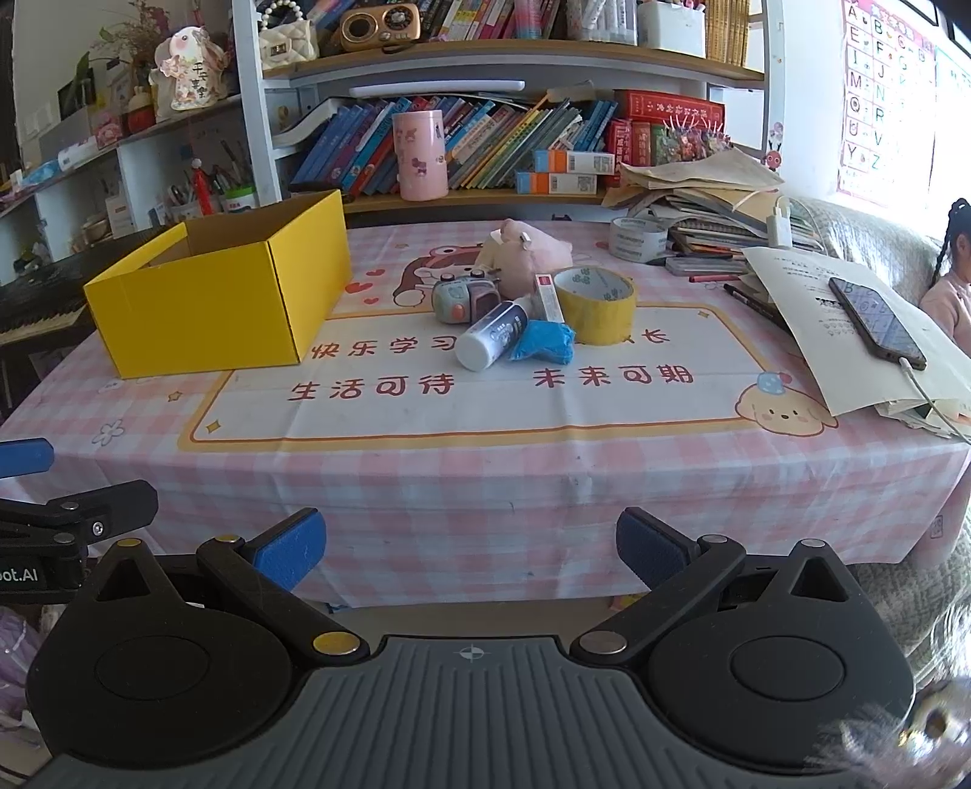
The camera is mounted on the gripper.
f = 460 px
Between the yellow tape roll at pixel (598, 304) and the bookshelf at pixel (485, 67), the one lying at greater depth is the bookshelf.
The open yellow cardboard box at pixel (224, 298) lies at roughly 34.2 cm from the camera.
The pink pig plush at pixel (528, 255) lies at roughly 41.7 cm from the camera.
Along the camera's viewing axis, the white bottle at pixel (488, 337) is 34.8 cm out.
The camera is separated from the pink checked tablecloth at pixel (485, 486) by 27.9 cm.
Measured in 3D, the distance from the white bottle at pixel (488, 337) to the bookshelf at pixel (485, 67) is 69.2 cm.
